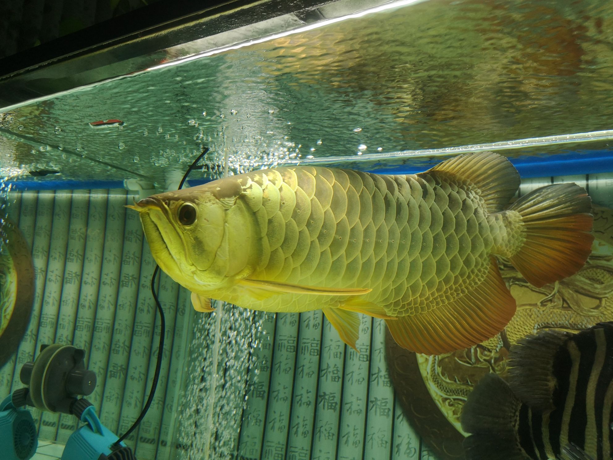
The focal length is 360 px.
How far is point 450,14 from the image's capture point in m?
0.54

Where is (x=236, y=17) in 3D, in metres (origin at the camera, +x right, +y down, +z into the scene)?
(-0.10, -0.31, 0.52)

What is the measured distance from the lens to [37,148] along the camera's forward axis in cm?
153

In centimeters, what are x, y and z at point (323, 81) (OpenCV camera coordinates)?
(4, -33, 81)

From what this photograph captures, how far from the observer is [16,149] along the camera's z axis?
154 centimetres

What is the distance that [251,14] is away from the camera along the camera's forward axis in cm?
51

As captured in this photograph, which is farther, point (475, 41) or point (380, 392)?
point (380, 392)

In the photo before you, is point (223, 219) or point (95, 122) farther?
point (95, 122)

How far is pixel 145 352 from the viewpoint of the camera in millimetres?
2014

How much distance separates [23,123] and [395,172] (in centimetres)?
134

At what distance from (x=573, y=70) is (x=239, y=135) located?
0.88m

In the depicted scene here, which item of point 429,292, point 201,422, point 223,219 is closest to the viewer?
point 223,219

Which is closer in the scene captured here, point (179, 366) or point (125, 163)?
point (125, 163)

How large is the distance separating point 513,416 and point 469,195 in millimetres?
334

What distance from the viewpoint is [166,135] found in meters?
1.28

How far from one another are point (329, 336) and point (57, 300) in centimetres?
140

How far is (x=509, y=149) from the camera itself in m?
1.08

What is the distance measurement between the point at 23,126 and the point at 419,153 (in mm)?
1350

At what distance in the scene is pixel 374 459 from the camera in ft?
5.18

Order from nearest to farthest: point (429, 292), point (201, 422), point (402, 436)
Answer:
point (429, 292) → point (402, 436) → point (201, 422)

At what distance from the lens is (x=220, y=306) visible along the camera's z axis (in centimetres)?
173

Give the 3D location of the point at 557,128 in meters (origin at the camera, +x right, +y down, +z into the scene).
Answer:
(0.69, -0.28, 0.99)

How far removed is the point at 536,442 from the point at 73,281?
207 centimetres
